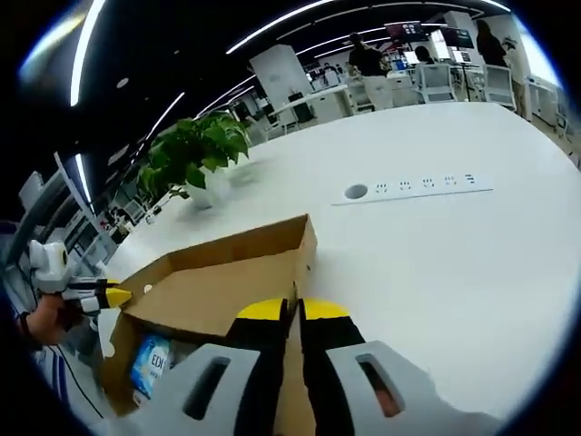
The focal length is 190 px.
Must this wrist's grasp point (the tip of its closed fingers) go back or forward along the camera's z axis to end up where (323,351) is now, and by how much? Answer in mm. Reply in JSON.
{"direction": "back", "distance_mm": 69}

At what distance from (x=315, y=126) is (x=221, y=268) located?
742 millimetres

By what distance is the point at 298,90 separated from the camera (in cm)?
448.6

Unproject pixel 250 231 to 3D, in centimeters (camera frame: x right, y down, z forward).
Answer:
(-5.6, 2.3, 25.6)

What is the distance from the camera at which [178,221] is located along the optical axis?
0.639 m

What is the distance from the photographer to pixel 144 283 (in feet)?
0.831

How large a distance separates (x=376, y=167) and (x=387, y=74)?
2402 millimetres

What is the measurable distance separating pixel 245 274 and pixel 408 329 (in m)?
0.197

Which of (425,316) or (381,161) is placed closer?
(425,316)

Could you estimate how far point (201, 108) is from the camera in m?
4.766

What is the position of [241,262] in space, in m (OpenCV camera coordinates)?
(-0.071, 0.070, 0.264)

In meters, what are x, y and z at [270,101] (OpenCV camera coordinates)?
(-0.578, -3.208, 4.731)

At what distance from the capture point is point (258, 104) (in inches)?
197.09

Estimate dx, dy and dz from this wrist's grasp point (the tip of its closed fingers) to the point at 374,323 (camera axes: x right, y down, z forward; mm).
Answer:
(68, 49, 21)

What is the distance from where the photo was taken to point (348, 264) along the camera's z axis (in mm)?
217

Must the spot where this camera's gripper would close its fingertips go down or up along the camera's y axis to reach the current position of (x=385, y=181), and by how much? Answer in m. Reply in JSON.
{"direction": "up", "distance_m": 0.114}

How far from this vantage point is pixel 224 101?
16.052ft

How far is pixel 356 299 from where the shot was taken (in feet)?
0.587

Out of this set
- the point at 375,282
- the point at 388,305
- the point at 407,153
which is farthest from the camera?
the point at 407,153

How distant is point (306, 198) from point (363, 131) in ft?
1.120

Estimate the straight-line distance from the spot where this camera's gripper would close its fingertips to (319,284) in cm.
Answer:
9.3

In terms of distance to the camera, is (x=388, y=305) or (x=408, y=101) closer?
(x=388, y=305)

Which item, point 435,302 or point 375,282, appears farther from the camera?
point 375,282

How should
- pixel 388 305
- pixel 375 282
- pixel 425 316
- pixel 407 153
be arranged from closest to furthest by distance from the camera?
1. pixel 425 316
2. pixel 388 305
3. pixel 375 282
4. pixel 407 153

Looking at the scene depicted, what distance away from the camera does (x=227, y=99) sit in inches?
192.16

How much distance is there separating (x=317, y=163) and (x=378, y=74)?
222.0 cm

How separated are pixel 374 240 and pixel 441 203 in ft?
0.395
